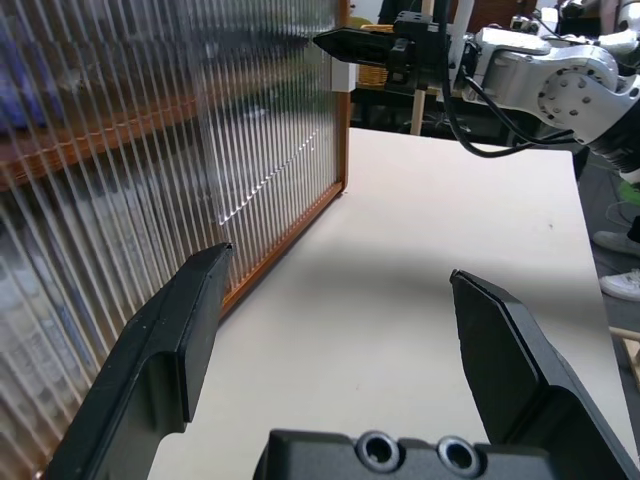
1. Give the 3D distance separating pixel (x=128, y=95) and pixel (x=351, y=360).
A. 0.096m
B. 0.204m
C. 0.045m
B
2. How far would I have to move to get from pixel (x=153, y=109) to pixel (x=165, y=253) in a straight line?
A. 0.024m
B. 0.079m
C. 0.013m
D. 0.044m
B
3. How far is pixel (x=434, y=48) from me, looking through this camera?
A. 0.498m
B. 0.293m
B
